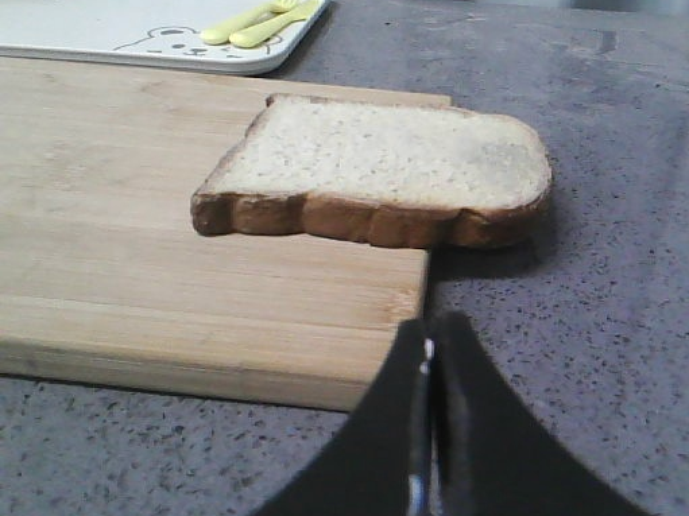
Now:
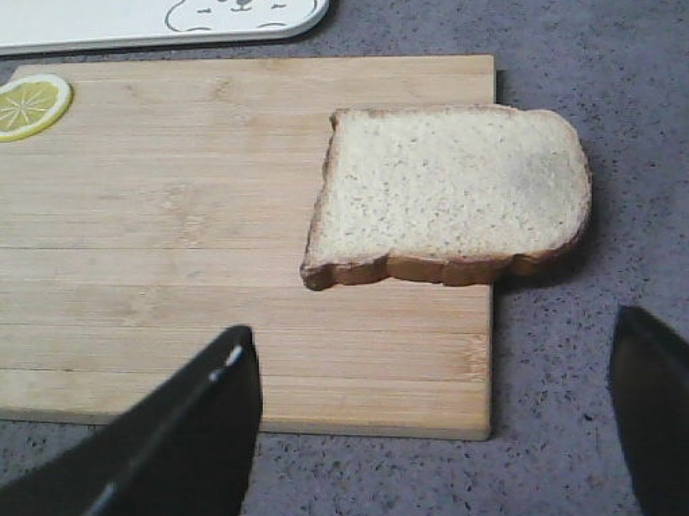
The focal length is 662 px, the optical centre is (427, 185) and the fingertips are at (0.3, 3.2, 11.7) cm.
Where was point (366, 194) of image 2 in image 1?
[291, 150]
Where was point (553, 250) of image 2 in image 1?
[507, 210]
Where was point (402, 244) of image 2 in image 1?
[326, 188]
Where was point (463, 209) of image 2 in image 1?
[404, 171]
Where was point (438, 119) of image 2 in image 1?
[387, 110]
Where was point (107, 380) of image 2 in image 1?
out of view
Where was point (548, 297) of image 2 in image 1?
[495, 287]
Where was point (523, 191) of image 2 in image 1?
[475, 165]
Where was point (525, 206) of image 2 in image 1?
[476, 176]
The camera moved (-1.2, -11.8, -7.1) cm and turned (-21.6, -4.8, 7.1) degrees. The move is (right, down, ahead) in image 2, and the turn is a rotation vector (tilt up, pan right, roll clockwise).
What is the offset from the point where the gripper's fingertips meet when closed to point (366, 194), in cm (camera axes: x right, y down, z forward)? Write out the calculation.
In image 1: (291, 150)
Lens distortion: small
With the camera's turn undone = (291, 150) rotated by (21.6, 4.8, -7.1) degrees = (319, -99)
Parallax in y = -99 - 194 = -293 px
Pixels from centre = -99 - 185 = -284 px
Depth = (focal length · move down - pixels from centre · move ahead) / parallax = (662 · (-11.8) - (-284) · (-7.1)) / (-293) = (-7811.6 - 2016.4) / (-293) = -9828 / (-293) = 33.5 cm
Right of the camera = (x - centre x) · depth / focal length = (366 - 427) · 33.5 / 662 = -3.1 cm
Down from the camera = (y - centre y) · depth / focal length = (194 - 185) · 33.5 / 662 = 0.5 cm
Offset = (right, down, depth) - fingertips = (-3.1, 0.5, 33.5) - (0.3, 3.2, 11.7) = (-3.4, -2.7, 21.8) cm
Between the fingers? no
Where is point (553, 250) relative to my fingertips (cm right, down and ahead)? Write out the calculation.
In image 1: (507, 210)
Lens distortion: small
With the camera's turn undone = (507, 210) rotated by (21.6, 4.8, -7.1) degrees = (558, -65)
Parallax in y = -65 - 250 = -315 px
Pixels from centre = -65 - 185 = -250 px
Depth = (focal length · move down - pixels from centre · move ahead) / parallax = (662 · (-11.8) - (-250) · (-7.1)) / (-315) = (-7811.6 - 1775) / (-315) = -9586.6 / (-315) = 30.4 cm
Right of the camera = (x - centre x) · depth / focal length = (553 - 427) · 30.4 / 662 = 5.8 cm
Down from the camera = (y - centre y) · depth / focal length = (250 - 185) · 30.4 / 662 = 3.0 cm
Offset = (right, down, depth) - fingertips = (5.8, 3.0, 30.4) - (0.3, 3.2, 11.7) = (5.5, -0.2, 18.7) cm
Between the fingers? no
